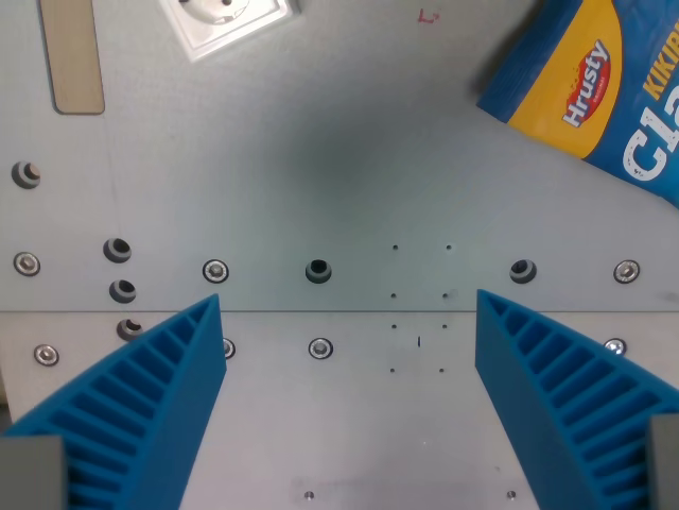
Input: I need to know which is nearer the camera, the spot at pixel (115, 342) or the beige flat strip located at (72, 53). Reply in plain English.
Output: Looks like the beige flat strip located at (72, 53).
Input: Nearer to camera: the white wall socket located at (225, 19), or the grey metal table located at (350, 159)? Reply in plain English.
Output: The white wall socket.
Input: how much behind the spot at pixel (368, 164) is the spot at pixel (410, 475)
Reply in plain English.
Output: Approximately 11.3 centimeters.
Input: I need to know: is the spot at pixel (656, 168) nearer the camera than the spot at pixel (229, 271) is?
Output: Yes.
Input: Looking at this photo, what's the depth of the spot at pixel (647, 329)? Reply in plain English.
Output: Depth: 49.6 centimeters.
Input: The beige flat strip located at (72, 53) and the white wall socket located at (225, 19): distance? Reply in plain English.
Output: Around 10.6 centimeters.
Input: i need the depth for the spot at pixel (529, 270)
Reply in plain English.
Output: 47.5 centimeters or so.
